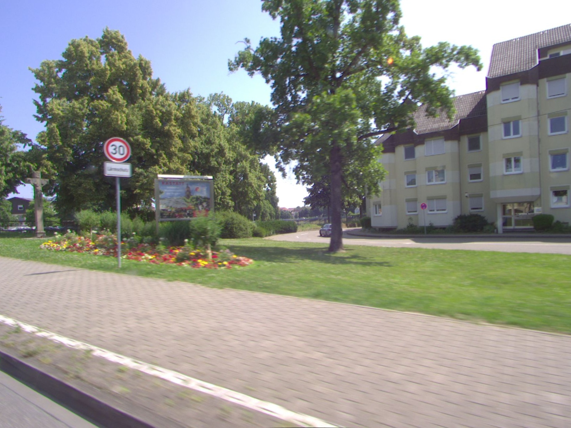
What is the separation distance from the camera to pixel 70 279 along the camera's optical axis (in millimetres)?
7799

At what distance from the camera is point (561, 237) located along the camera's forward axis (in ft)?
74.1

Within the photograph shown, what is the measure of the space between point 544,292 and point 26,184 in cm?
2822

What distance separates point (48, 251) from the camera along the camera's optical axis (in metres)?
13.2

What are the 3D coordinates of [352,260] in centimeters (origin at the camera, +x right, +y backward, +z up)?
(256, -1324, -171)

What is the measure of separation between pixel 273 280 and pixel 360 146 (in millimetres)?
11624

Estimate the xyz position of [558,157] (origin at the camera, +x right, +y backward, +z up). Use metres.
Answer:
(23.57, -28.81, 4.70)

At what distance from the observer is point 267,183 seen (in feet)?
171

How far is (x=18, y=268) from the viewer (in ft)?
31.6

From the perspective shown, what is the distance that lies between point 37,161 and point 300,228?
35052mm

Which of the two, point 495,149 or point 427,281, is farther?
point 495,149

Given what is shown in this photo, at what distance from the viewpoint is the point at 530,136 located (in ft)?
84.2

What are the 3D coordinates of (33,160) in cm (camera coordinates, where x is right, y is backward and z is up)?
(-1646, -2423, 335)

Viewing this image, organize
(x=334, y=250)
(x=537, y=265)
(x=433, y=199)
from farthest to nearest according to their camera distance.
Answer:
1. (x=433, y=199)
2. (x=334, y=250)
3. (x=537, y=265)

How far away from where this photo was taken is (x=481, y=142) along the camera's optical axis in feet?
103

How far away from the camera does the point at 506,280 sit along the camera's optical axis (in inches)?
323

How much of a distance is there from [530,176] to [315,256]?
21.0m

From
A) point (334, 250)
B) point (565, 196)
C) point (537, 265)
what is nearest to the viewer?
point (537, 265)

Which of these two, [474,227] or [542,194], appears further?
[474,227]

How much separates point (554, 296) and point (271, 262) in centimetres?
733

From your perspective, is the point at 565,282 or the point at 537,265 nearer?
the point at 565,282

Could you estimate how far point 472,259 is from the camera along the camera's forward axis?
13.4 meters

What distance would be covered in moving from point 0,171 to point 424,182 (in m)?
32.3
